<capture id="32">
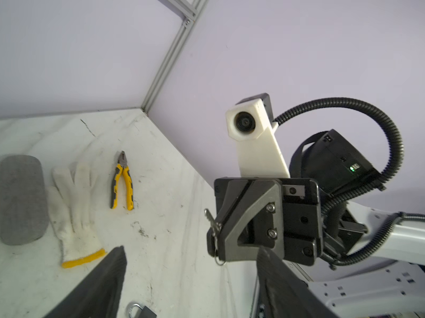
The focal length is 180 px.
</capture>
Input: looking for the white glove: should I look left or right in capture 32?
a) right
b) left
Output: b)
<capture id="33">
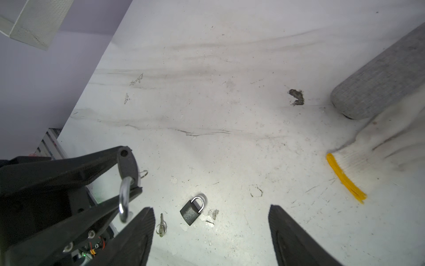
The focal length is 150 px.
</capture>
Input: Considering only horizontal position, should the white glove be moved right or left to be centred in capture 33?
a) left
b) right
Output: a)
